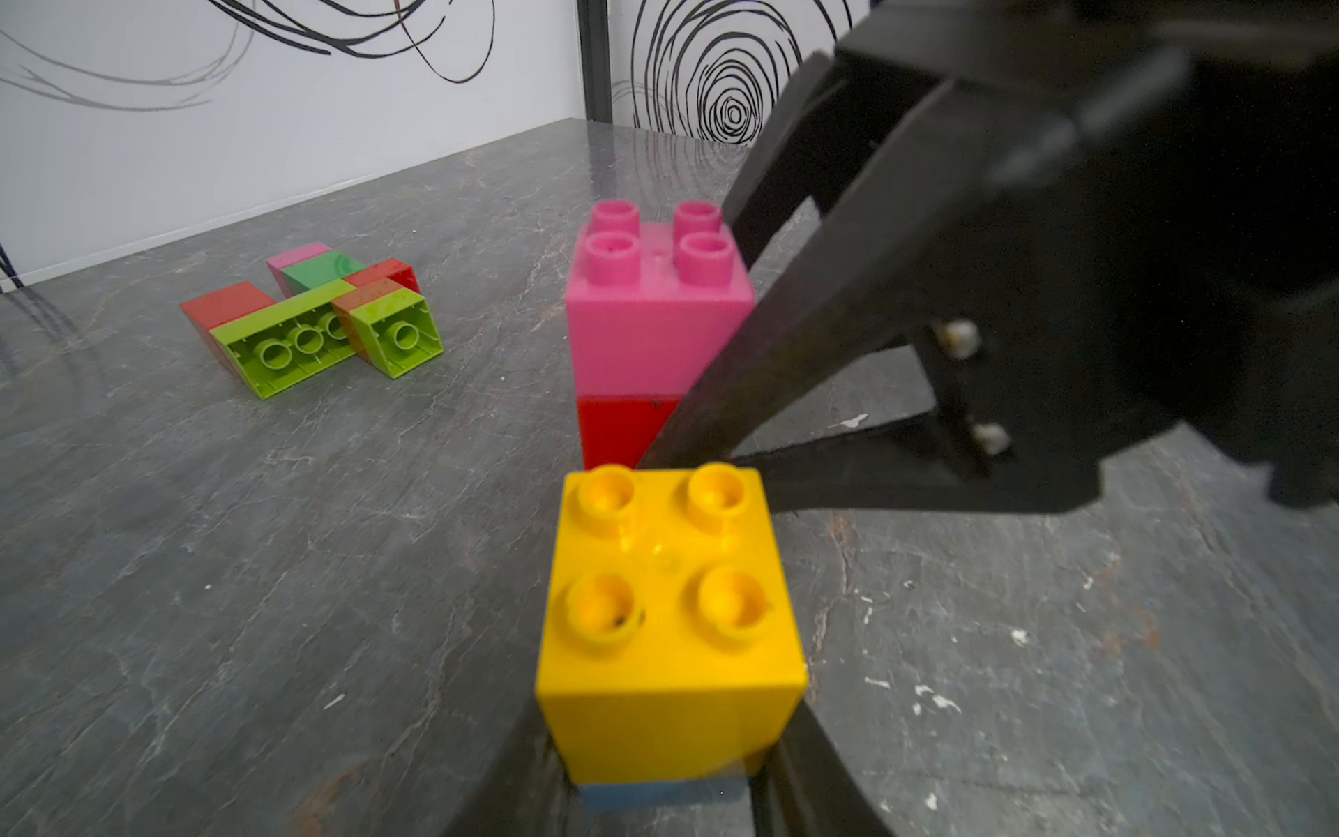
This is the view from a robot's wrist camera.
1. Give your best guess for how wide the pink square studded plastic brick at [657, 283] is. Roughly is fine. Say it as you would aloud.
Three centimetres.
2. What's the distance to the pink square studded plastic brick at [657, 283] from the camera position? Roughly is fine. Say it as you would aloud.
Eight centimetres.
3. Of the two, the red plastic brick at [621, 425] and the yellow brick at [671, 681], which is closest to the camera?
The yellow brick.
